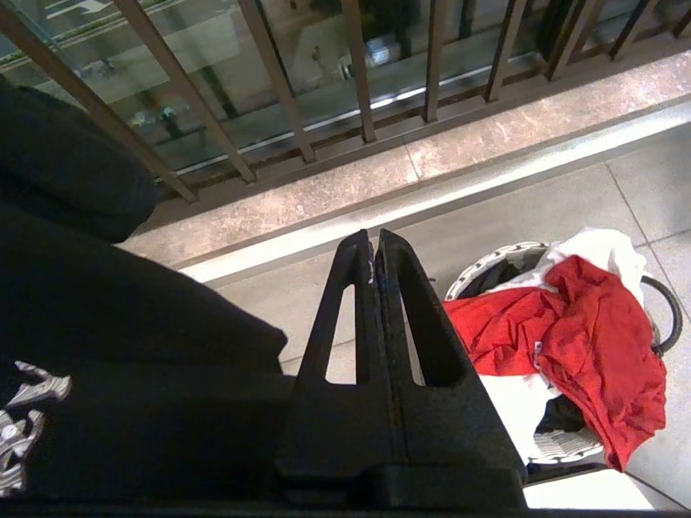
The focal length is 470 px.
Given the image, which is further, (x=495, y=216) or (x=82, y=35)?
(x=495, y=216)

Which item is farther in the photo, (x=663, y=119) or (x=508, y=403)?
(x=663, y=119)

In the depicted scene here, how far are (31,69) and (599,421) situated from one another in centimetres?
98.3

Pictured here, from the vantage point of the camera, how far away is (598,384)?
739 mm

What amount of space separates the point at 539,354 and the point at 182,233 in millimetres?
752

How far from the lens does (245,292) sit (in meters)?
1.255

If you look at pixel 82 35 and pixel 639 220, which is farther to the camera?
pixel 639 220

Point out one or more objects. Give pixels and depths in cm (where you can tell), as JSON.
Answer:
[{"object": "laundry basket", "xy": [676, 324]}, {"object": "garment", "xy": [561, 337], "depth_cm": 75.6}]

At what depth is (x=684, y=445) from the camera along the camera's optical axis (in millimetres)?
1050

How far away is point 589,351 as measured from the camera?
2.442ft

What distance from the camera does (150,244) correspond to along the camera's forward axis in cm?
101.9

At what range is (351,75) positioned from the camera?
81.2 cm

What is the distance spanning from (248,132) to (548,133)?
61.5 centimetres

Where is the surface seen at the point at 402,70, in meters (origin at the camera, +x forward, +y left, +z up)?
(0.877, -0.105, 0.353)

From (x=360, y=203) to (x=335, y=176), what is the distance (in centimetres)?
8.1

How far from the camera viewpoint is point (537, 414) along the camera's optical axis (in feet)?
2.597

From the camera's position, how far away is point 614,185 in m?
1.222

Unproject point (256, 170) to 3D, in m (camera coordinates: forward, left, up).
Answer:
(0.983, 0.188, 0.188)
